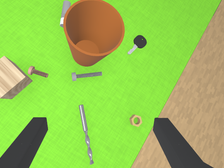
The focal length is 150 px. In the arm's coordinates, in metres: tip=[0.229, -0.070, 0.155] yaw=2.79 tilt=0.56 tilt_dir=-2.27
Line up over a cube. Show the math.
Cube: pixel (5, 78)
Going straight down, the gripper lands at: (82, 110)
Offset right in the picture ≈ -0.111 m
Offset up in the picture ≈ 0.048 m
Picture right, in the arm's axes = (cos(yaw), sin(yaw)) = (cos(2.79), sin(2.79)) = (-0.939, 0.344)
Picture up, in the arm's axes = (-sin(yaw), cos(yaw)) = (-0.344, -0.939)
Move = offset right · picture right + offset up · picture up = -0.111 · (-0.939, 0.344) + 0.048 · (-0.344, -0.939) = (0.088, -0.083) m
Target = tip + move = (0.229, -0.070) + (0.088, -0.083) = (0.317, -0.153) m
Length of the move = √(0.088² + (-0.083)²) = 0.121 m
Lined up already (within 0.02 m)? 0.121 ≥ 0.02, so no
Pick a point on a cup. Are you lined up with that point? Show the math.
Cup: pixel (93, 30)
Going straight down, the gripper lands at: (82, 110)
Offset right in the picture ≈ 0.014 m
Offset up in the picture ≈ 0.137 m
Picture right, in the arm's axes = (cos(yaw), sin(yaw)) = (cos(2.79), sin(2.79)) = (-0.939, 0.344)
Picture up, in the arm's axes = (-sin(yaw), cos(yaw)) = (-0.344, -0.939)
Move = offset right · picture right + offset up · picture up = 0.014 · (-0.939, 0.344) + 0.137 · (-0.344, -0.939) = (-0.060, -0.124) m
Target = tip + move = (0.229, -0.070) + (-0.060, -0.124) = (0.169, -0.194) m
Length of the move = √((-0.060)² + (-0.124)²) = 0.138 m
Lined up (within 0.02 m)? 0.138 ≥ 0.02, so no
